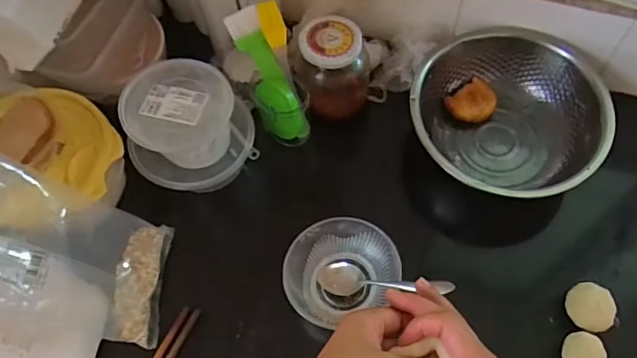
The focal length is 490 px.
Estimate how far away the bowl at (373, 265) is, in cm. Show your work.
Opposite edges: (282, 273), (402, 273)
Actual size ≈ 13.2 cm
Size in pixels = 402 - 282 = 120 px
Distance from the camera = focal length × actual size / size in pixels = 490 × 13.2 / 120 = 53.9 cm
